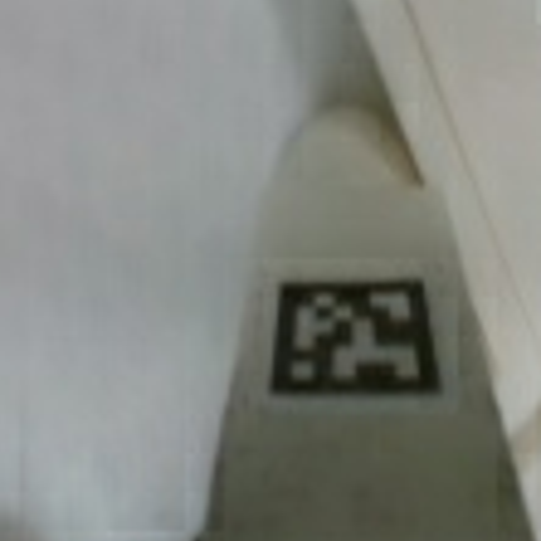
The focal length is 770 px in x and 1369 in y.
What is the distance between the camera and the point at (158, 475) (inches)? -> Close to 6.8 inches.
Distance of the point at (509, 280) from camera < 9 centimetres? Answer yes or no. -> No.
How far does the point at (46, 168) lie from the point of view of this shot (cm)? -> It's 15.9 centimetres away.
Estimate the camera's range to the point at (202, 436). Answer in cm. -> 17.0 centimetres, roughly.
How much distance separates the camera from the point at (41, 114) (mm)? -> I'd estimate 156 millimetres.
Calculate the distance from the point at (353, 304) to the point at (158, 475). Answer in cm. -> Straight line: 8.8 centimetres.
